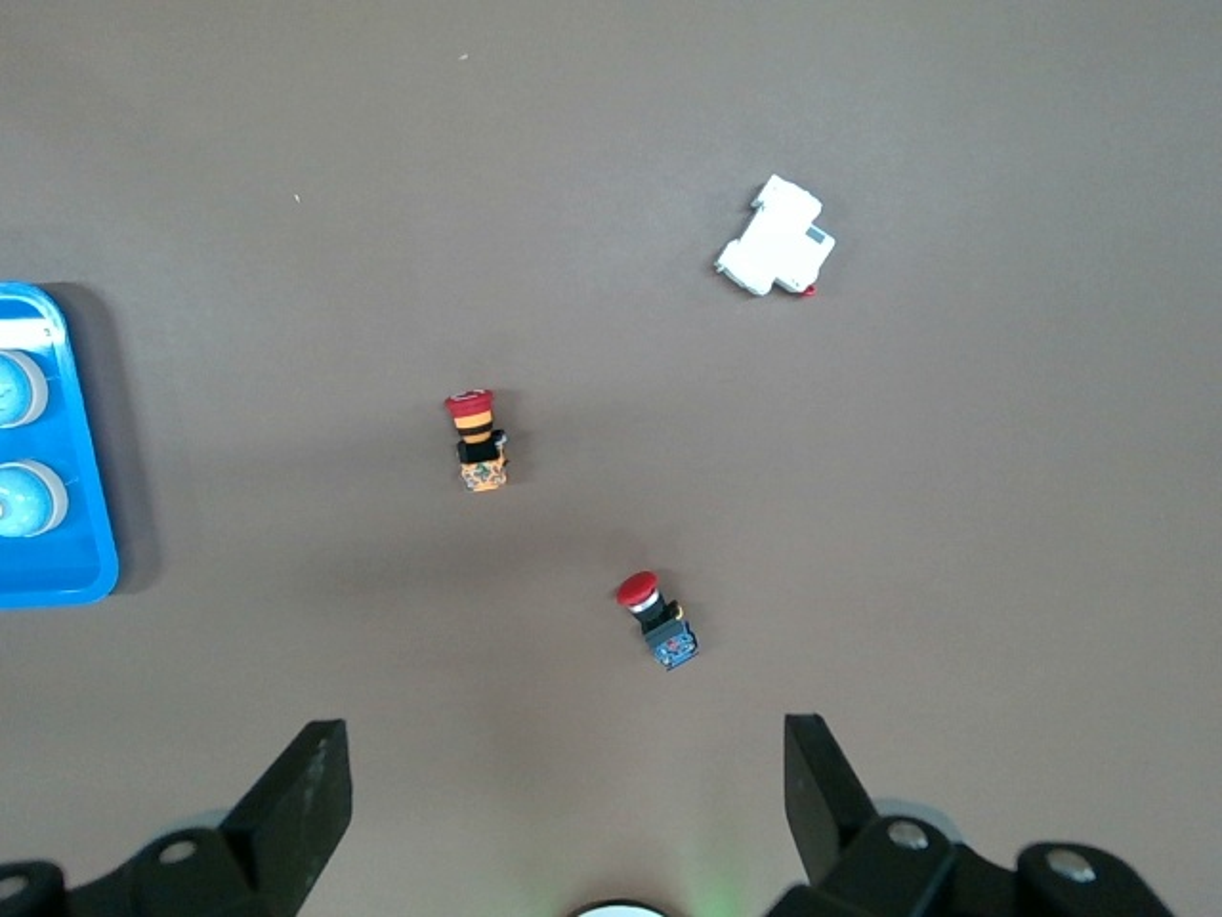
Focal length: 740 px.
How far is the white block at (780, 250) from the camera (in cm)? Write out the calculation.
Real span ≈ 8.2 cm
Edges: (751, 296), (814, 198)
Span in pixels = sqrt((814 - 751)^2 + (296 - 198)^2) = 117 px
Depth = focal length * real span / span in pixels = 740 * 8.2 / 117 = 51.9 cm
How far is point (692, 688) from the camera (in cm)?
65.0
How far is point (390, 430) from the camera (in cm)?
60.7
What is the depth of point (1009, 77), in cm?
54.0
